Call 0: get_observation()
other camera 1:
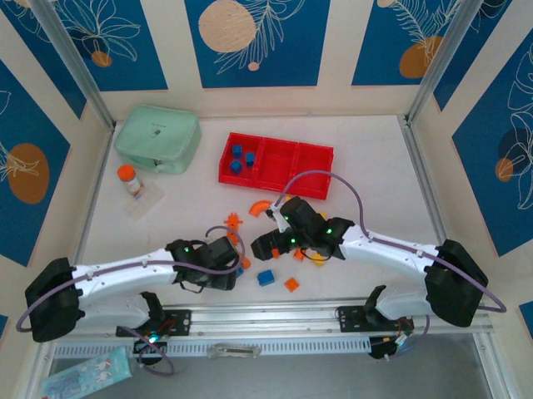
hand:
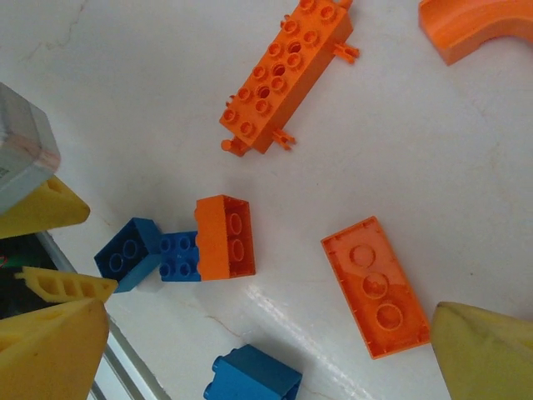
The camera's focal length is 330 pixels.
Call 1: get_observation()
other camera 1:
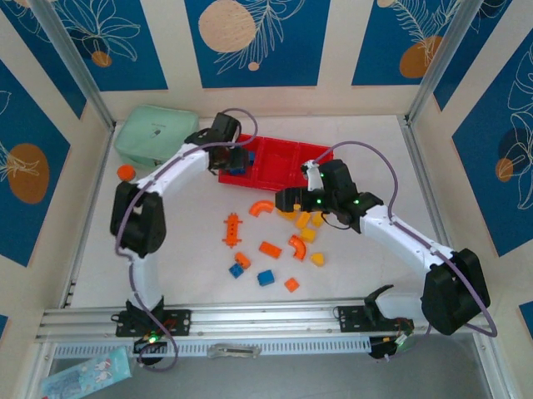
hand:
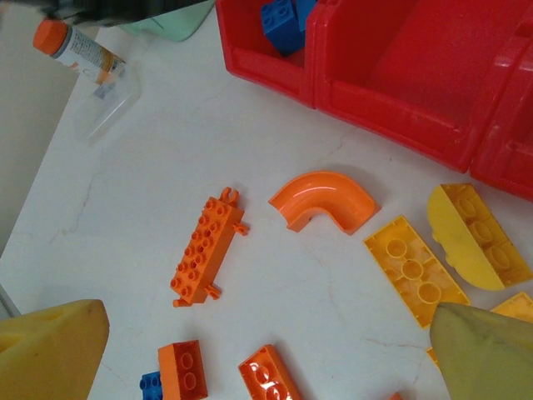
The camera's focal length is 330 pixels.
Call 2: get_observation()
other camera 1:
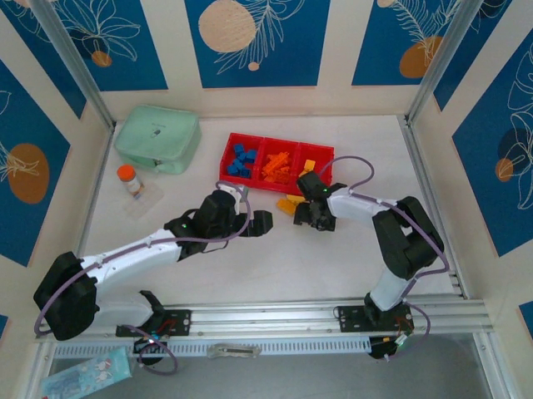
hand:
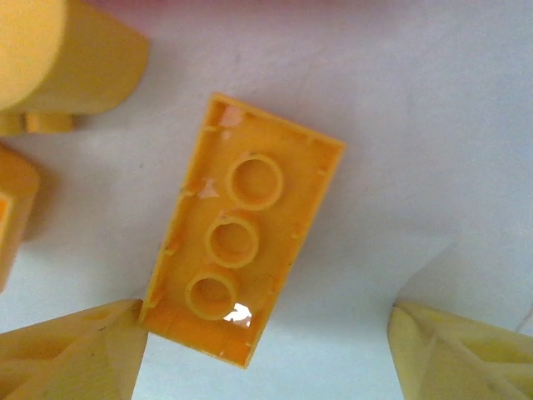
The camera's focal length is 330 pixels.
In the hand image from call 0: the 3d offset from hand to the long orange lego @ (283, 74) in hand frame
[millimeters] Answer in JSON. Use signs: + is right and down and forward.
{"right_mm": 8, "down_mm": -51, "forward_mm": 141}
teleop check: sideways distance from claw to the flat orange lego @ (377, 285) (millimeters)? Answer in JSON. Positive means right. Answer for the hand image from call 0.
{"right_mm": 55}
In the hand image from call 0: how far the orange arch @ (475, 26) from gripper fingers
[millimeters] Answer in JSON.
{"result_mm": 171}
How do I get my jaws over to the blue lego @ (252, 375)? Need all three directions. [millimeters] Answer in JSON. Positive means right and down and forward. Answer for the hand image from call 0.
{"right_mm": -8, "down_mm": 85, "forward_mm": 41}
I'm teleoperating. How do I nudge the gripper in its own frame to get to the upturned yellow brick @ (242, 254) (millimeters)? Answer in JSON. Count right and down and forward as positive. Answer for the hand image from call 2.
{"right_mm": -7, "down_mm": -23, "forward_mm": -1}
